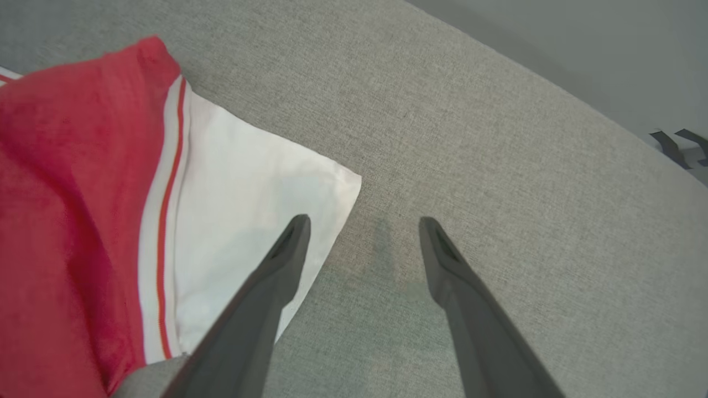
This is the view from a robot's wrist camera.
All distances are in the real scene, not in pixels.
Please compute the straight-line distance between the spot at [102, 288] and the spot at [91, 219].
Approximately 0.038 metres
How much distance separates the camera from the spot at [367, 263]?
Approximately 0.168 metres
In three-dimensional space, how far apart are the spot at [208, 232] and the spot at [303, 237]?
Approximately 0.089 metres
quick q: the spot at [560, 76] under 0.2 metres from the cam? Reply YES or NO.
NO
